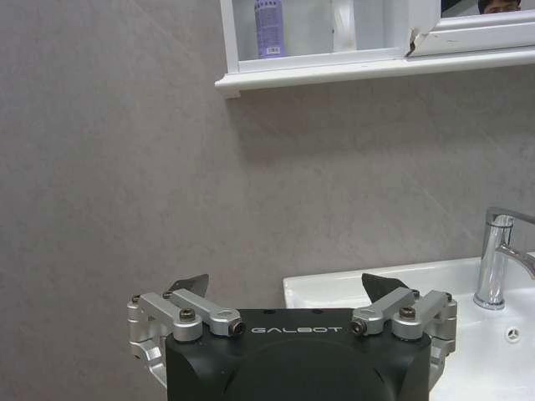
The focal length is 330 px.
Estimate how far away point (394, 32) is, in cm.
54.1
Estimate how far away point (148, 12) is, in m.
0.579
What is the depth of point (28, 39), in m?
0.583
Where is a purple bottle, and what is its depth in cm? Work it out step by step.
Location: (269, 27)
Edge pixels: (256, 29), (282, 27)
Apparent span = sqrt((282 - 256)^2 + (29 - 27)^2) = 26 px
Physical span: about 4.1 cm
Depth = focal length * physical span / apparent span = 330 * 4.1 / 26 = 52.0 cm
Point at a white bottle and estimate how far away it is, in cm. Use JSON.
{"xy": [343, 24], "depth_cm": 51.2}
